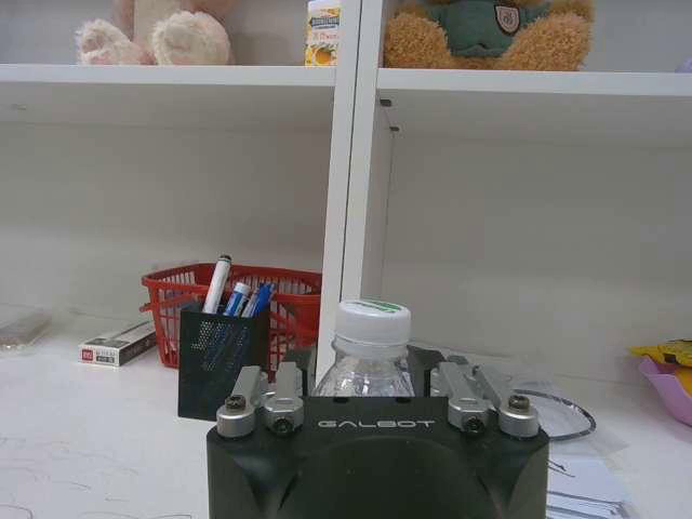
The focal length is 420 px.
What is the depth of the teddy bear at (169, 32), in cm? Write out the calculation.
Physical size ~ 16.5 cm
Opposite edges: (77, 32), (226, 32)
Size in pixels = 226 - 77 = 149 px
Distance = focal length * physical size / size in pixels = 420 * 16.5 / 149 = 46.5 cm
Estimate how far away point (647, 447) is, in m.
0.424
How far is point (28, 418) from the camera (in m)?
0.396
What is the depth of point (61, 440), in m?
0.366
